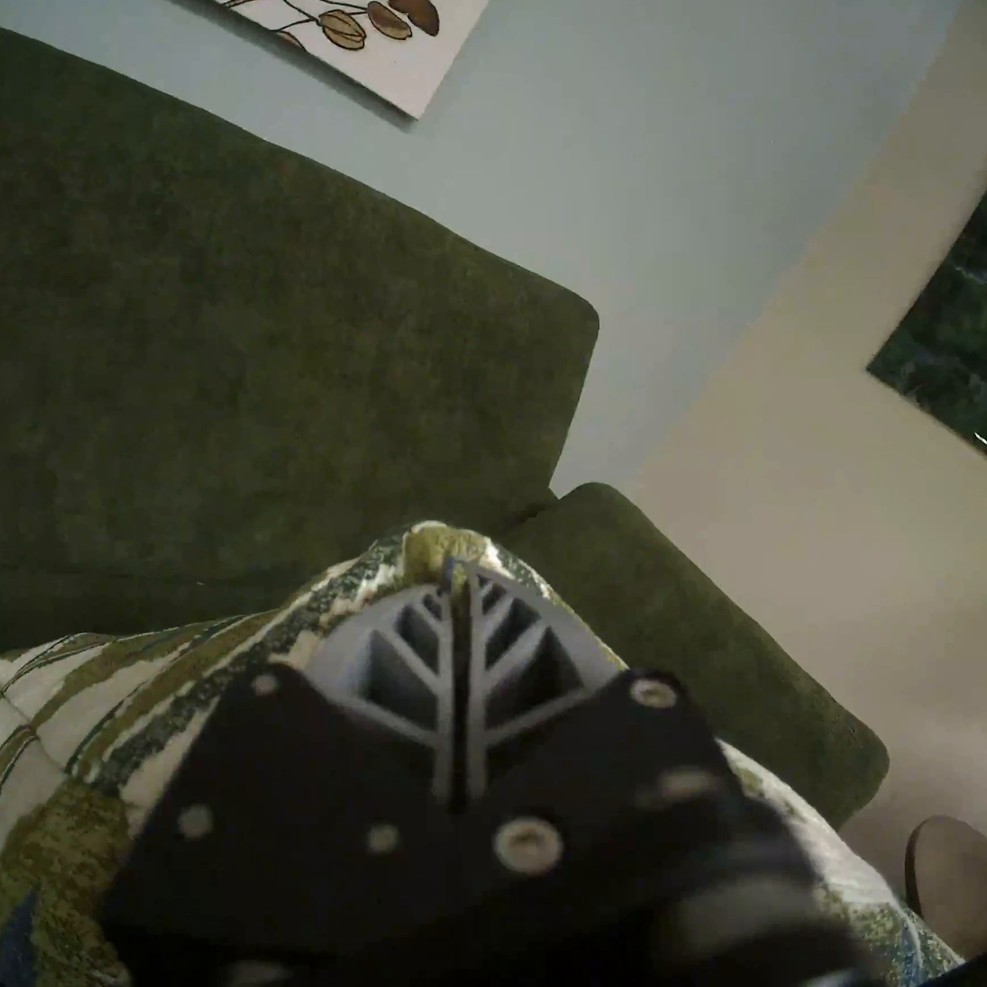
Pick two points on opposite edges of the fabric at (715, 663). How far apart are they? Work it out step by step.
Actual size ≈ 45.9 cm
Edge pixels: (550, 507), (864, 805)
Size in pixels = √((864 − 550)² + (805 − 507)²) = 433 px
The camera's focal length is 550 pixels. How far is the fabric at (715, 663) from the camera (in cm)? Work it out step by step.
Depth = focal length × actual size / size in pixels = 550 × 45.9 / 433 = 58.3 cm
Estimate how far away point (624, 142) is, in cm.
100.7
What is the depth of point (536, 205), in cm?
101.5
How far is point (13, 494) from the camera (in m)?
0.412
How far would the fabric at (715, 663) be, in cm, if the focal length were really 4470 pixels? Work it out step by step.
Depth = focal length × actual size / size in pixels = 4470 × 45.9 / 433 = 473.8 cm
